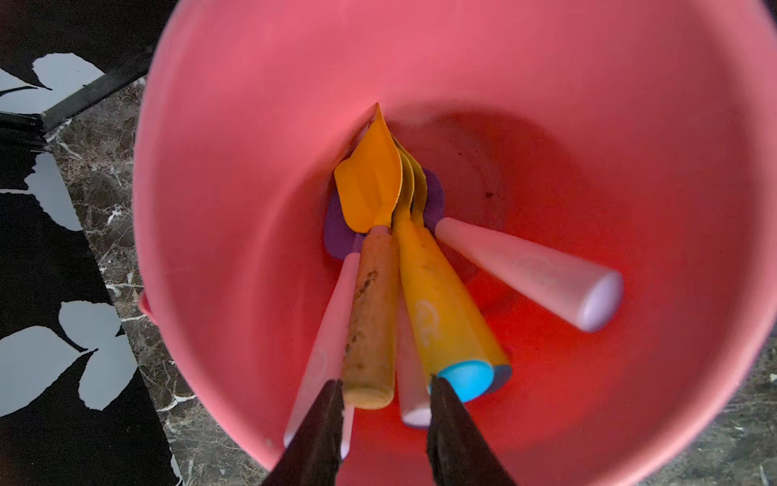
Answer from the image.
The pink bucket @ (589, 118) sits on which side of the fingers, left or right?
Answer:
Right.
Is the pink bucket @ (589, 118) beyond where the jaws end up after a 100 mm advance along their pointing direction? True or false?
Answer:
False.
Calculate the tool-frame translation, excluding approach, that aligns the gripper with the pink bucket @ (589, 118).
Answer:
87 mm right, 78 mm up.
